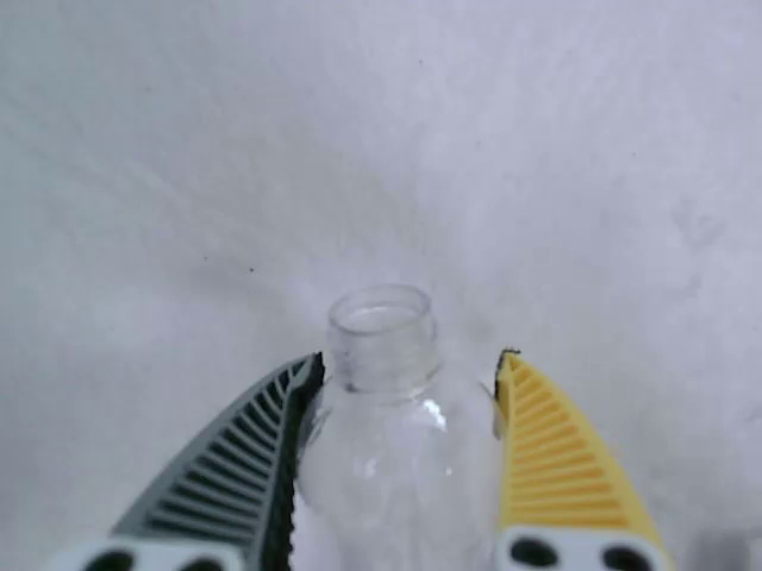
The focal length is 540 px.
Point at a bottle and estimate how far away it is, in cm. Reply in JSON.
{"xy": [400, 458], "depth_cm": 9.6}
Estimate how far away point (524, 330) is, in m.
0.149
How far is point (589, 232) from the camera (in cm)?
14.6
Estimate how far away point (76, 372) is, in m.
0.149
